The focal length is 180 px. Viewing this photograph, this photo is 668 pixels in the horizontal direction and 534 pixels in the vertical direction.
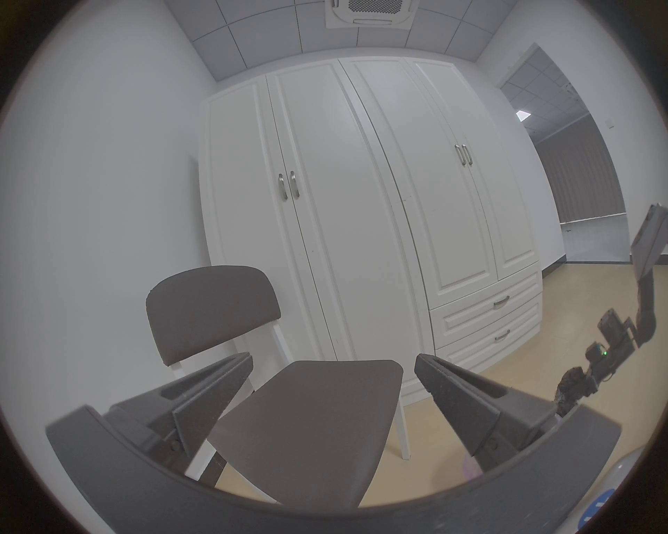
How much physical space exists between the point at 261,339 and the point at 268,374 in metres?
0.17

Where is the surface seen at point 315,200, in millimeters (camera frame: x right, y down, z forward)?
(-66, -250, 642)

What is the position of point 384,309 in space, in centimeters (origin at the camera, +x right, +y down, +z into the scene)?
(18.9, 15.5, 65.2)

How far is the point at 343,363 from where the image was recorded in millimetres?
481

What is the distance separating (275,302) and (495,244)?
0.96 meters

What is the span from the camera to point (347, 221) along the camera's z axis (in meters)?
0.64

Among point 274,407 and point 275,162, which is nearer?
point 274,407

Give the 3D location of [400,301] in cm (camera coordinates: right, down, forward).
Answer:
(25.4, 12.9, 65.2)

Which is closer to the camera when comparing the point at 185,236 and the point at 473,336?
the point at 473,336

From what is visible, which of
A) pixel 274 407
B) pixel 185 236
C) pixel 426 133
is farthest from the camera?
pixel 185 236

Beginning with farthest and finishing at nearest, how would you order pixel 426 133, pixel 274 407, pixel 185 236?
pixel 185 236 → pixel 426 133 → pixel 274 407

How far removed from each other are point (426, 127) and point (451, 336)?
3.068 ft

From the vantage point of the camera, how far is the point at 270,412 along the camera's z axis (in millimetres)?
323

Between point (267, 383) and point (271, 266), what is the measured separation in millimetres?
397

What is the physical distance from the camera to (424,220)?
25.38 inches

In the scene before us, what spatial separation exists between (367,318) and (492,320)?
616mm

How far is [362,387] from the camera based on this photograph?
353 millimetres

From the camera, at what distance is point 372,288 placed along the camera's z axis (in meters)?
0.65

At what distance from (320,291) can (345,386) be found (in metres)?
0.34

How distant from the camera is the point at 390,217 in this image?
64.4 centimetres

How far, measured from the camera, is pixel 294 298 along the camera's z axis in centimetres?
65.1

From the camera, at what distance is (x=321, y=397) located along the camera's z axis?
1.144 feet
